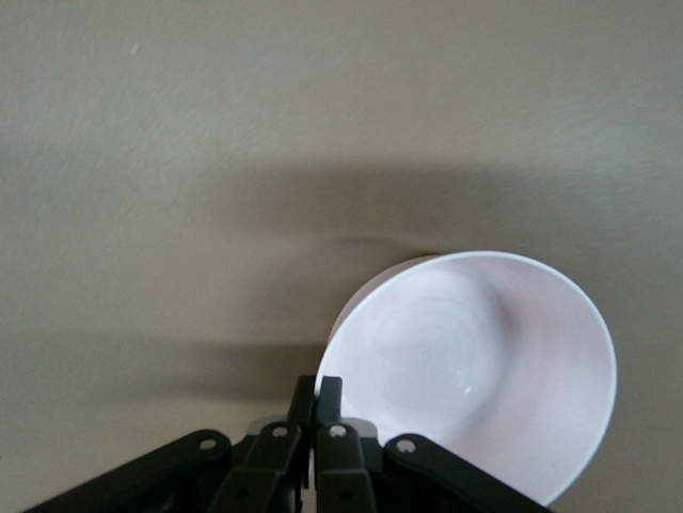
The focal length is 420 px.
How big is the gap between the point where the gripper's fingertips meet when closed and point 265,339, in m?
0.043

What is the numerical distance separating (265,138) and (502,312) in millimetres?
131

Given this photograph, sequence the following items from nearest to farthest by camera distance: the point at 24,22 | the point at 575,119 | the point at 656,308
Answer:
the point at 24,22, the point at 575,119, the point at 656,308

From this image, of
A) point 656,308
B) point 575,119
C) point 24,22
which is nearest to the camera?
point 24,22

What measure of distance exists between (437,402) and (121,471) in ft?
0.485

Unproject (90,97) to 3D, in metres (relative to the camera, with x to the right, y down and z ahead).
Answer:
(-0.099, -0.063, 0.159)

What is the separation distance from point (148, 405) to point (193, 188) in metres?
0.102

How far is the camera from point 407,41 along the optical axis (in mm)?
163

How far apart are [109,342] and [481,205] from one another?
175 mm

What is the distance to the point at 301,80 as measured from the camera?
164mm

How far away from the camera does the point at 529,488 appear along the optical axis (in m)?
0.174

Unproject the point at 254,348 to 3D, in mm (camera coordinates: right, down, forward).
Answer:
(-41, 40, 187)

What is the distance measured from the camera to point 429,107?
17.0 centimetres

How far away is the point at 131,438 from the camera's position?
0.192 meters

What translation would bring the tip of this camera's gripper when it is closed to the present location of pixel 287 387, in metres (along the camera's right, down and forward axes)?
(-0.016, -0.003, 0.029)

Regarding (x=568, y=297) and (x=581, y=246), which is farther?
(x=581, y=246)

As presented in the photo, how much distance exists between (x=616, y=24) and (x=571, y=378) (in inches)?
5.88

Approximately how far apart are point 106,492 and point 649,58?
24.2 centimetres

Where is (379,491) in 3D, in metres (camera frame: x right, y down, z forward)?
(0.009, 0.061, 0.109)

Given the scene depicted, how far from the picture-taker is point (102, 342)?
0.181 meters

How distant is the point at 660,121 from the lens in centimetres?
17.9

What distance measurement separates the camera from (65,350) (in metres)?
0.180

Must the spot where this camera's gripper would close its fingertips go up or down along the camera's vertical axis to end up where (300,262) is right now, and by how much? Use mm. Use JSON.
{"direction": "up", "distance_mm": 62}

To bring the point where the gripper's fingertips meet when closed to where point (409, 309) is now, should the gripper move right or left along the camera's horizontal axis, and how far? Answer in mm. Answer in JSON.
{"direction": "right", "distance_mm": 40}

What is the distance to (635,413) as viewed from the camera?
0.212 m

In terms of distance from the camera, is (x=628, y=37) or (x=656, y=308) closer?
(x=628, y=37)
